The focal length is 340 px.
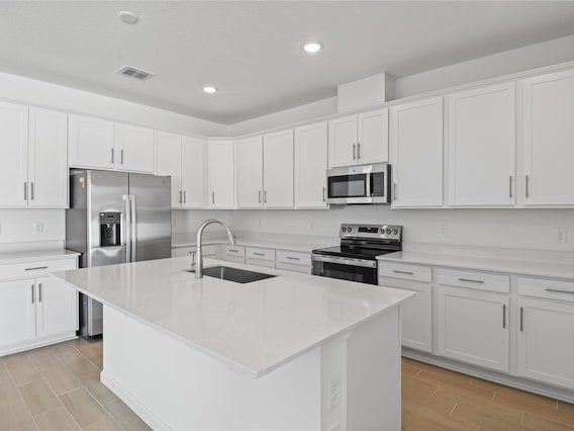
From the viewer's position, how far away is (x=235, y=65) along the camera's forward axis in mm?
3334

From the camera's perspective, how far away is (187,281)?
2098 mm

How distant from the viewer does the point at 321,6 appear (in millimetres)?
2362

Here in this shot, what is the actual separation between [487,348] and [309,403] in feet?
6.62

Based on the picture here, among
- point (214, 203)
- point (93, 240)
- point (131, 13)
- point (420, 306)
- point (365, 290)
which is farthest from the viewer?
point (214, 203)

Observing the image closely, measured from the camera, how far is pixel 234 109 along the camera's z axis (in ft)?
15.8

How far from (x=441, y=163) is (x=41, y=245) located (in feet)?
14.0

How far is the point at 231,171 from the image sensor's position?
16.5 feet

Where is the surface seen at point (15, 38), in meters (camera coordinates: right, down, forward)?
(-2.23, -1.45, 2.80)

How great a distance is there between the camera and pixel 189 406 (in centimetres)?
181

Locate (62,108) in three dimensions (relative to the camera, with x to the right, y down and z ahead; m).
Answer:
(-2.39, -1.13, 3.62)

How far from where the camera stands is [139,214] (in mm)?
3900

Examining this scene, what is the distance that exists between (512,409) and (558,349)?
1.72 ft

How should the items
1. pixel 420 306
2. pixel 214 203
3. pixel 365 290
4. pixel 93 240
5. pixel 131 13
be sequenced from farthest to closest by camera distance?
pixel 214 203 → pixel 93 240 → pixel 420 306 → pixel 131 13 → pixel 365 290

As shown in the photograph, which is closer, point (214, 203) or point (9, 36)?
point (9, 36)

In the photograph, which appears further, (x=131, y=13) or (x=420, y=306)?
(x=420, y=306)

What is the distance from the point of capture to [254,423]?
147 centimetres

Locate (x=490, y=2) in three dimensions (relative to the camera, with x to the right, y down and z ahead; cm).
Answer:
(140, -147, 231)

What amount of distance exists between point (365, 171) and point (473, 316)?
168 centimetres

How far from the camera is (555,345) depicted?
2.34 metres

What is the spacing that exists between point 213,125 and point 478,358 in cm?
476

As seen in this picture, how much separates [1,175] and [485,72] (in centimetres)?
470

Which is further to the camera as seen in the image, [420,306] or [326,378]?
[420,306]
